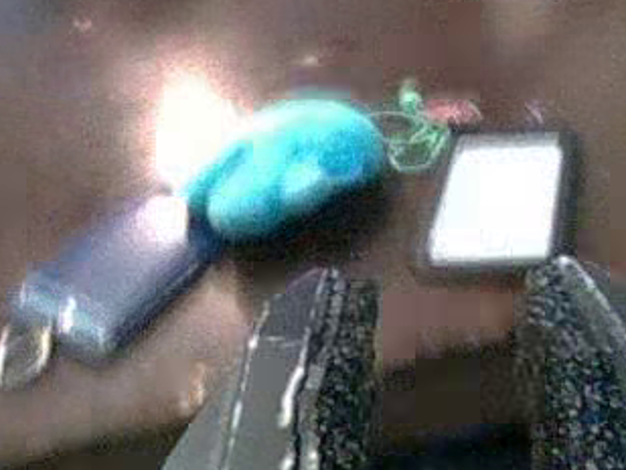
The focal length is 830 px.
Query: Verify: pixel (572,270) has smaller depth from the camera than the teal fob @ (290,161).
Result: Yep.
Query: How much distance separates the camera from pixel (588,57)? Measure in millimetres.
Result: Depth: 431 millimetres.
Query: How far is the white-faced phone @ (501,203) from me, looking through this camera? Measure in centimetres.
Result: Somewhere near 35 centimetres.
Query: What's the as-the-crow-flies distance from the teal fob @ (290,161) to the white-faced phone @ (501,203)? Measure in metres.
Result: roughly 0.09 metres
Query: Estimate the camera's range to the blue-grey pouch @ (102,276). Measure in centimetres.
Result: Somewhere near 36 centimetres.
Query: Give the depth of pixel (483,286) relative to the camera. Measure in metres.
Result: The depth is 0.32 metres.
